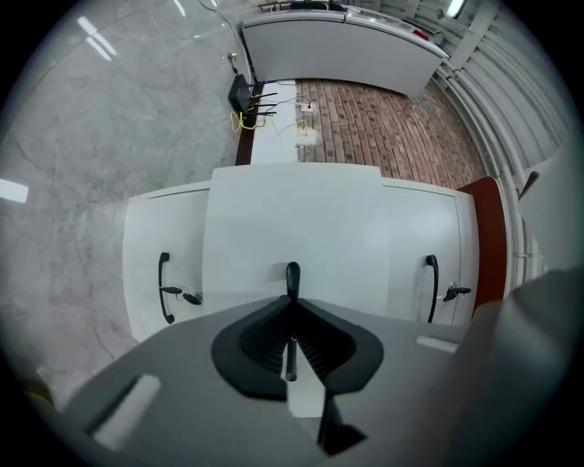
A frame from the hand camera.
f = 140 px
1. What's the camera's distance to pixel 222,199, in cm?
~13.9 cm
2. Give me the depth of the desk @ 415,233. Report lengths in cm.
~14.8 cm
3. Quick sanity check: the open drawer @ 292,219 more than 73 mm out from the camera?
yes
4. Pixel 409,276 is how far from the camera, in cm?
~14.1 cm
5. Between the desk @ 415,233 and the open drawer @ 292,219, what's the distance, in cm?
~16.7 cm
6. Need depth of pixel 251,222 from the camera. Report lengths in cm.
~13.5 cm
